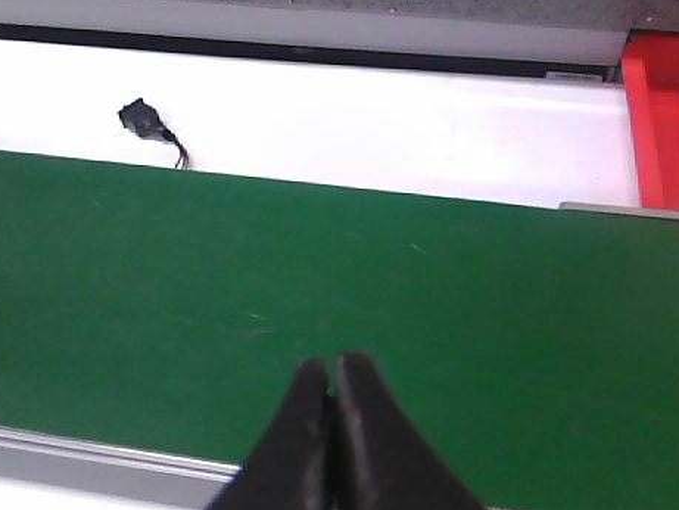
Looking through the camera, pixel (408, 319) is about 32.6 cm away.
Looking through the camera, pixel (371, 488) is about 7.7 cm away.
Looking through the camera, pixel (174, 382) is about 31.2 cm away.
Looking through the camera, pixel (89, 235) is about 35.7 cm away.
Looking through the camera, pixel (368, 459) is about 8.3 cm away.
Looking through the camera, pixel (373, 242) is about 34.9 cm away.
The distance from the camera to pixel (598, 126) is 48.2 cm.
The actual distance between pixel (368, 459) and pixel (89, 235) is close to 30.4 cm.
